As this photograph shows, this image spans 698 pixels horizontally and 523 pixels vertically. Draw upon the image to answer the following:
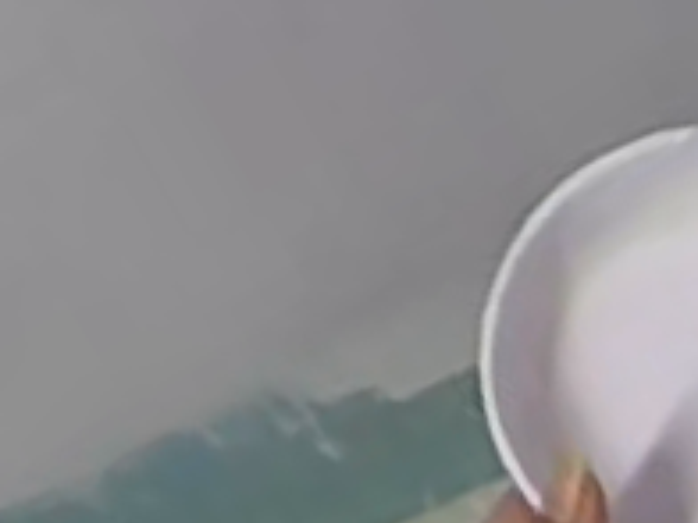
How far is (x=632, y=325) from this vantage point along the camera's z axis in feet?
2.136

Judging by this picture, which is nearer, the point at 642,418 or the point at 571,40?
the point at 642,418

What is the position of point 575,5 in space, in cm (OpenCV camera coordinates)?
(8.9, -10.1, 82.1)

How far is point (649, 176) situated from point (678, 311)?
0.044 metres

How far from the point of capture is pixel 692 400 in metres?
0.641

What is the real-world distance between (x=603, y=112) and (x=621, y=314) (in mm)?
222

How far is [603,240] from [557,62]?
197 mm

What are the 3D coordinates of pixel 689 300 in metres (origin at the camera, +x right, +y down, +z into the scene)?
(0.106, 0.012, 0.647)

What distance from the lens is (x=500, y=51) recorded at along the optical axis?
2.694 feet

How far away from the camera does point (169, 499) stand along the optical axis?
4.579ft

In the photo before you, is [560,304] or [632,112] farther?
[632,112]

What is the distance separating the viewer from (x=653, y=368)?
647 mm

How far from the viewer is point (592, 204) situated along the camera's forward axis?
0.656m

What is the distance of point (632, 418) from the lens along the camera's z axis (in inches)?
25.41

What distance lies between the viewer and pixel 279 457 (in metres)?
1.383

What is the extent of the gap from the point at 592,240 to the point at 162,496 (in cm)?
77.7

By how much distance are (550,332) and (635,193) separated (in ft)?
0.168

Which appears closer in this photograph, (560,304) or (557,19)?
(560,304)

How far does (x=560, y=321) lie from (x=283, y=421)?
700 millimetres

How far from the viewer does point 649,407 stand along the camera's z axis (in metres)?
0.644

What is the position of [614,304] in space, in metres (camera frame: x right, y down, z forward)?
(0.083, 0.014, 0.653)
